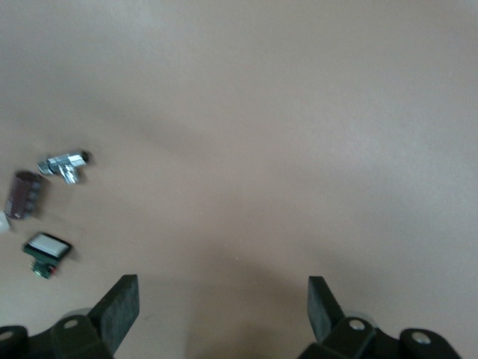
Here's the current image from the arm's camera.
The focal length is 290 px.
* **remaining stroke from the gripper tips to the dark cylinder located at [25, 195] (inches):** 8.5
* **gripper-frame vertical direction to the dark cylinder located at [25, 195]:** up
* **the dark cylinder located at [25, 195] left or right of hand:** left
